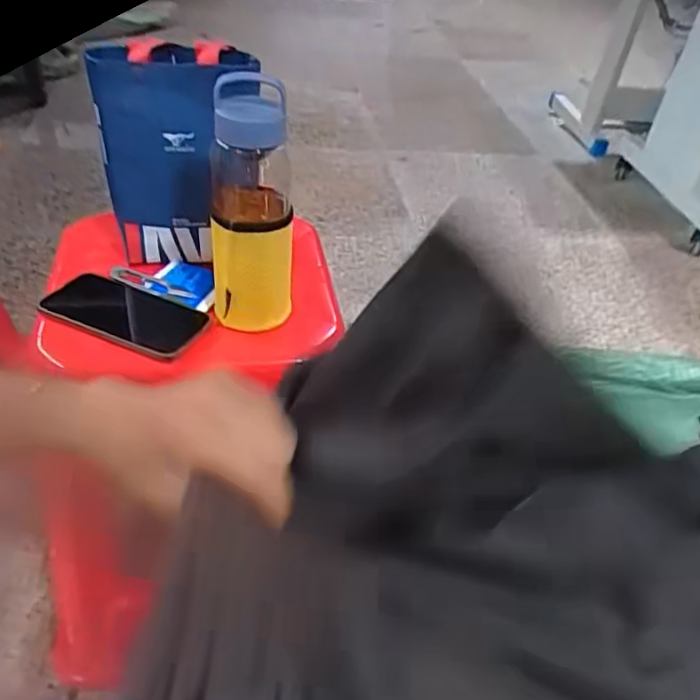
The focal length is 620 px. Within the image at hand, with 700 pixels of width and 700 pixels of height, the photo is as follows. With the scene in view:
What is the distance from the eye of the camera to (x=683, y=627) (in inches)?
15.07

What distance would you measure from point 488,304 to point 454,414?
0.06 m

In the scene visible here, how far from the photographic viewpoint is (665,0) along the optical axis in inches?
70.28

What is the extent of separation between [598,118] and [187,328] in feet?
6.33

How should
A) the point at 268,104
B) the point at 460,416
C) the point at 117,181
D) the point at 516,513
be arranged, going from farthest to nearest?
the point at 117,181 > the point at 268,104 > the point at 516,513 > the point at 460,416

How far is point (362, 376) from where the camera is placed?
0.34 metres

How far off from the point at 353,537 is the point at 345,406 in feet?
0.24

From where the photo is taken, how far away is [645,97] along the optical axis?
2.05m

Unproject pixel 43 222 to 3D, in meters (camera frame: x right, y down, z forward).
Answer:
(-0.696, -0.289, 1.417)

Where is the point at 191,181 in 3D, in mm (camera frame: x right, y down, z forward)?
(-154, -163, 606)

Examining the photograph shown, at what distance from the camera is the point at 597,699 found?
345mm

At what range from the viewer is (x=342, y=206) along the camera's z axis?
5.422 feet

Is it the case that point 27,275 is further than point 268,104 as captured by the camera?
Yes

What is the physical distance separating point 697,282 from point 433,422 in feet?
5.28

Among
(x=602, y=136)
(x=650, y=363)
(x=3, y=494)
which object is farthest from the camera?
(x=602, y=136)

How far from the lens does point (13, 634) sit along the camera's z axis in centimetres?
82.8

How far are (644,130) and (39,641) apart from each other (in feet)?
7.28

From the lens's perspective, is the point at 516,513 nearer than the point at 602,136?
Yes

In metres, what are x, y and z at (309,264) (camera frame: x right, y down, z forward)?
(-0.046, -0.098, 0.711)

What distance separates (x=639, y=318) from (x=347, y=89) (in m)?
1.35

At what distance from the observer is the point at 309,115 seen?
7.539 ft

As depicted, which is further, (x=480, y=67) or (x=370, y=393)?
(x=480, y=67)

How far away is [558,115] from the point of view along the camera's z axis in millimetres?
2178
